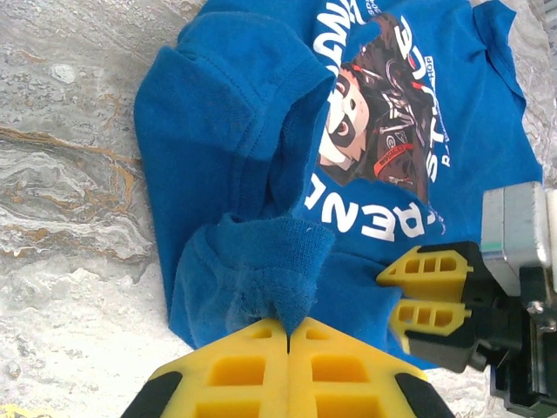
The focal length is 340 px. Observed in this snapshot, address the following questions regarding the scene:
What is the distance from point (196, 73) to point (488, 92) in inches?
15.94

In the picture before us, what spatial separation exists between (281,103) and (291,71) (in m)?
0.018

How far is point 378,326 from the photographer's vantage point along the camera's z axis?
0.193m

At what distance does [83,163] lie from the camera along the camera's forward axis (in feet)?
0.582

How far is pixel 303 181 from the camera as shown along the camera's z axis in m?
0.203

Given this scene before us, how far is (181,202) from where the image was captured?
0.185 metres

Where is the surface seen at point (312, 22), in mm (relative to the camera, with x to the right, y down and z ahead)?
(21, -135, 244)

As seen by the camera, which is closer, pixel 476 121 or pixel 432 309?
pixel 432 309

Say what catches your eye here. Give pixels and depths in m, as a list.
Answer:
- t-shirt (227,131): 0.179 m

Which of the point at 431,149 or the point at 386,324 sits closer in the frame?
the point at 386,324

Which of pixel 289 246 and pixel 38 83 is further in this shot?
pixel 38 83

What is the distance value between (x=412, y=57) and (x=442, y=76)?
63mm

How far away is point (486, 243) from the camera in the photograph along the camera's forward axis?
0.498ft

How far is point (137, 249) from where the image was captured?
0.188m

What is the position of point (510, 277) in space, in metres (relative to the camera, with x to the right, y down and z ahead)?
(0.101, 0.030, 0.150)

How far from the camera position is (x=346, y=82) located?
26.6 centimetres

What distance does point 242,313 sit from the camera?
10.0cm

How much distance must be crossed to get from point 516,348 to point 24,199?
253 mm
